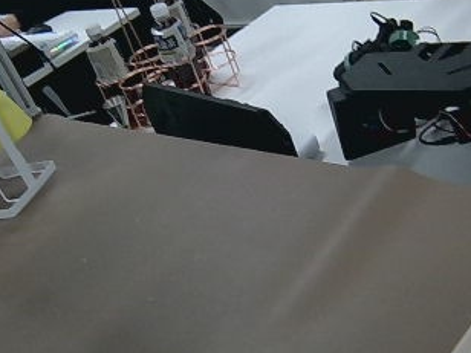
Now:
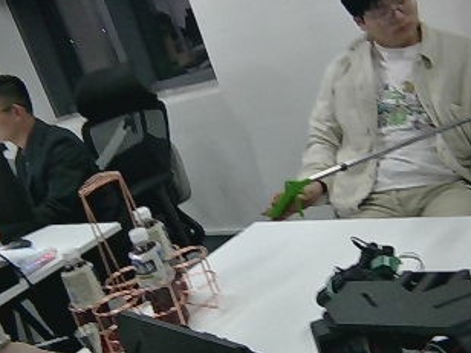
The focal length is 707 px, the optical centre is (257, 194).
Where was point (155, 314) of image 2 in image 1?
[178, 88]
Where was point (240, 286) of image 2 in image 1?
[260, 66]
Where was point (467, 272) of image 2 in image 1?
out of view
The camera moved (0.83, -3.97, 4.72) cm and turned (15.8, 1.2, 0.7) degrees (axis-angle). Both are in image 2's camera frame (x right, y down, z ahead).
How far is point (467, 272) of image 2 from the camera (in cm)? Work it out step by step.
In image 1: out of view, so can't triangulate
Estimated depth ≈ 88.3 cm
